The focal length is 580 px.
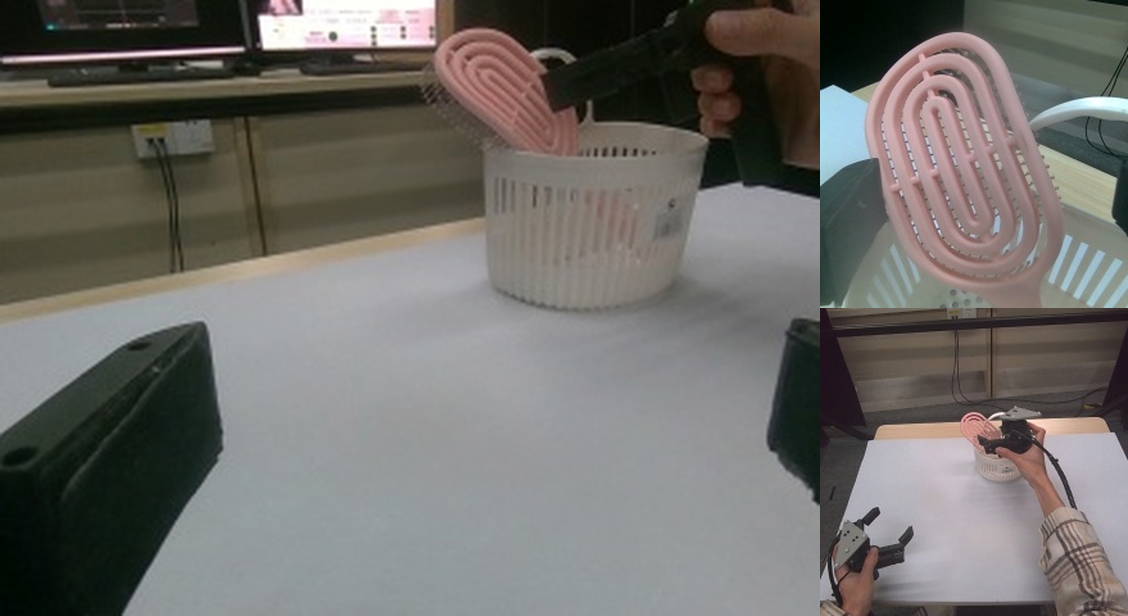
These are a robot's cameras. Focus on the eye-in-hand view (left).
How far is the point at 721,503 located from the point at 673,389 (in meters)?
0.081

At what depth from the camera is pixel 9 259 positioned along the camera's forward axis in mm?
1285

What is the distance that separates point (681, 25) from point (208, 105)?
4.076ft

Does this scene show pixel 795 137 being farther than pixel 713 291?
No

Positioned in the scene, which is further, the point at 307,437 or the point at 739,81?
the point at 739,81

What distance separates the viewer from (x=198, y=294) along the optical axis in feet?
1.377

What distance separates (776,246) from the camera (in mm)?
474

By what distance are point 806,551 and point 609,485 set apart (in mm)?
71

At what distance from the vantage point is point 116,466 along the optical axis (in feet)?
0.217

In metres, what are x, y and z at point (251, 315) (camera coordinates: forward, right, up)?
(0.386, -0.105, -0.004)

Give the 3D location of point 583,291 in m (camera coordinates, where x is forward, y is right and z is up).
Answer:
(0.369, 0.112, 0.011)

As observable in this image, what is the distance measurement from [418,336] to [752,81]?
0.783 ft

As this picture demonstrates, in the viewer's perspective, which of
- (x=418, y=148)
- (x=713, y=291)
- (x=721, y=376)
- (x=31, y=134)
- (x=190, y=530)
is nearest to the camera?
(x=190, y=530)

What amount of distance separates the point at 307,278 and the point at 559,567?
0.294 metres

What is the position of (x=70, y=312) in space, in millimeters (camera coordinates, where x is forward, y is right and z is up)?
(397, -229, -3)

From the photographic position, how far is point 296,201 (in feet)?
5.072

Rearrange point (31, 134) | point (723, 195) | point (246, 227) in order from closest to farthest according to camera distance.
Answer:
1. point (723, 195)
2. point (31, 134)
3. point (246, 227)

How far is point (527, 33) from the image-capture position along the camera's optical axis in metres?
1.499

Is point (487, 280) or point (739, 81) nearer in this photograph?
point (739, 81)

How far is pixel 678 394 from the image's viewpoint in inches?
11.41

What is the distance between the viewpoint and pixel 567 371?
0.314 m

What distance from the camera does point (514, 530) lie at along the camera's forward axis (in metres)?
0.215

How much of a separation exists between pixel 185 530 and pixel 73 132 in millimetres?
1274
